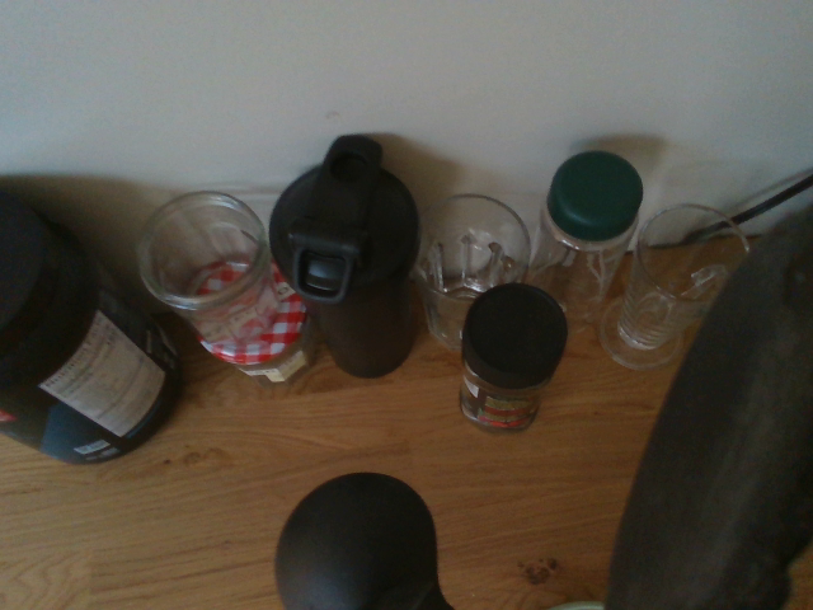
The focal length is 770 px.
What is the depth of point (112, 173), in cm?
49.3
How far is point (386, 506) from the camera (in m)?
0.39
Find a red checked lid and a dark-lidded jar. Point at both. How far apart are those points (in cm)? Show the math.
Red checked lid: at (261, 348), depth ≈ 55.3 cm
Dark-lidded jar: at (515, 329), depth ≈ 48.4 cm
Offset in the image plane ≈ 17.4 cm
Depth offset = 55.3 − 48.4 = 6.9 cm
Distance = √(offset in the image plane² + depth offset²) = √(17.4² + 6.9²) = 18.7 cm
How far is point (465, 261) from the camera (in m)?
0.63
